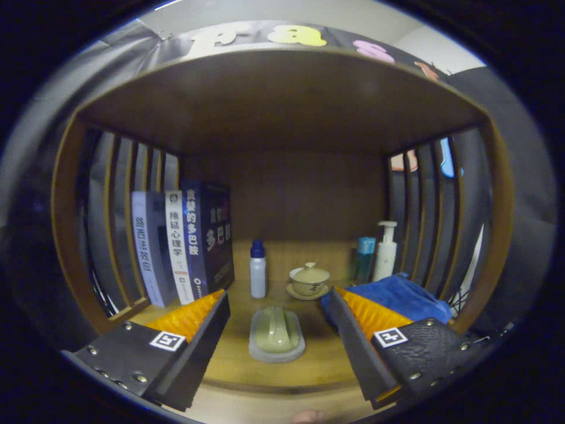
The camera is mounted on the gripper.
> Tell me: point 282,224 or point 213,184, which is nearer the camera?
point 213,184
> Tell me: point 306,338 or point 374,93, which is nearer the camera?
point 374,93
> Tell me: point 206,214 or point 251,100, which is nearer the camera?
point 251,100
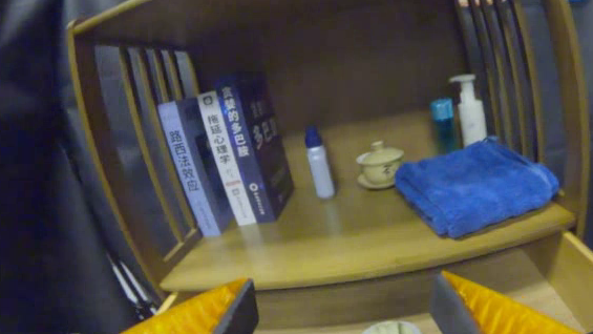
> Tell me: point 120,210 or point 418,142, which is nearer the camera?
point 120,210
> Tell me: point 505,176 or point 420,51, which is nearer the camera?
point 505,176
